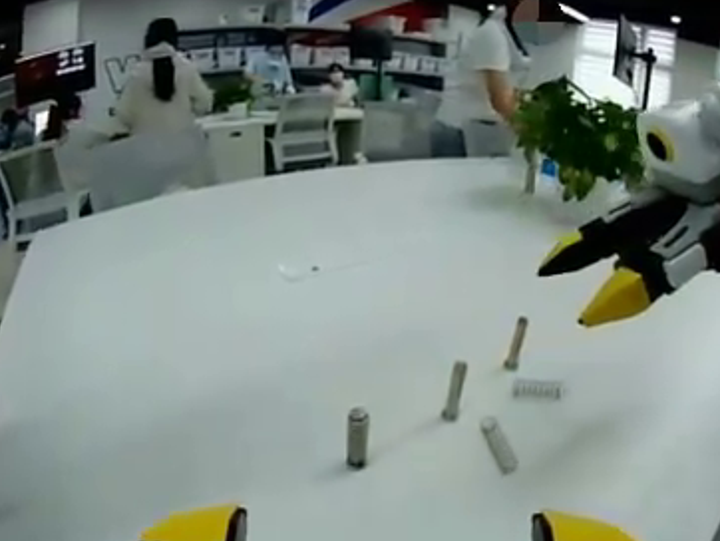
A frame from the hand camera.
In camera coordinates, the spot at pixel (203,538) has a depth of 7.6 centimeters.
Between the spot at pixel (655,458) and the spot at pixel (436,247), the one that comes first in depth is the spot at pixel (655,458).
Looking through the camera, the spot at pixel (263,48) is about 508.5 centimeters away.
The spot at pixel (223,189) lies at roughly 104.3 centimeters from the camera.
The distance between the lens and the spot at pixel (607,364) is 41.5 centimeters.
Seen from the camera, the spot at pixel (545,152) lies at a depth of 89.6 centimeters.
